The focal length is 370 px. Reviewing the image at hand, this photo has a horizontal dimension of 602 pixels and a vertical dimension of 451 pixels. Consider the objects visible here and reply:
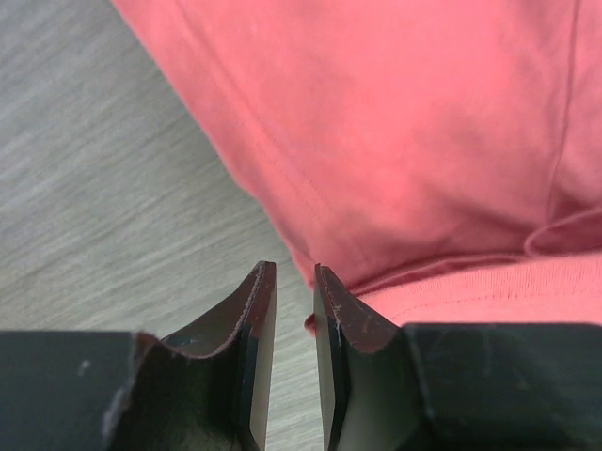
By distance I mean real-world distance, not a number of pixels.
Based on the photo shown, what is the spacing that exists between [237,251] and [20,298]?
0.132 meters

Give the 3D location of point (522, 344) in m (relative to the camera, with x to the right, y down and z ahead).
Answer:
(0.020, 0.011, 0.034)

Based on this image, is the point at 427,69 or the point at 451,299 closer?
the point at 427,69

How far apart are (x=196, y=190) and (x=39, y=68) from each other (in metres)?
0.093

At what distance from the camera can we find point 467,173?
15.2cm

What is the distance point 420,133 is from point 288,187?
0.060 m

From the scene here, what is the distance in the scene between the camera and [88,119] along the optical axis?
6.94 inches

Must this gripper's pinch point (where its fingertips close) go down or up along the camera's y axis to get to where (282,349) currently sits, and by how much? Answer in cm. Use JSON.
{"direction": "down", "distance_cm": 4.7}

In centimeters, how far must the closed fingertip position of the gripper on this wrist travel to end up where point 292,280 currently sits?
3.7

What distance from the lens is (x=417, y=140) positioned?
15.4 cm

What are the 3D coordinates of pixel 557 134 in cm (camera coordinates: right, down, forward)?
(9.8, -3.6, 14.0)

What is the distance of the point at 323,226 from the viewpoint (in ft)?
0.529

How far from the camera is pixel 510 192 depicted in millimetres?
149

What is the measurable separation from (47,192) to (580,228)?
9.66 inches

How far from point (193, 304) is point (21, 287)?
0.101 metres

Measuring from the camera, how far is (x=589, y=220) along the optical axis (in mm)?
139

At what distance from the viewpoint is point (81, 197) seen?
187 millimetres

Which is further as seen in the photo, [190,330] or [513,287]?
[513,287]

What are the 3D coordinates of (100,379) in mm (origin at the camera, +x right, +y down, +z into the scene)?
(-17, 13, 31)

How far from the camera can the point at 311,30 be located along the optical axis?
144 millimetres

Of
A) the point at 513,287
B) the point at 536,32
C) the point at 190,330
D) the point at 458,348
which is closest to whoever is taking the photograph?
the point at 458,348

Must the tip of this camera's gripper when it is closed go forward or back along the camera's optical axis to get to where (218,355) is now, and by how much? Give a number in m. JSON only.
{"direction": "back", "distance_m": 0.097}

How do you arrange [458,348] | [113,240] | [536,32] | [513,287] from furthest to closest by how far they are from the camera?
[113,240], [513,287], [536,32], [458,348]

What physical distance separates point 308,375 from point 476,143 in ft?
0.462

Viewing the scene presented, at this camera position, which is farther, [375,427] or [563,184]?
[563,184]

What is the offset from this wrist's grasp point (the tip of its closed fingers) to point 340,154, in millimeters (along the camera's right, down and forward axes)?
(20, -49, 8)

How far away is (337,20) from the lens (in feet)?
0.462
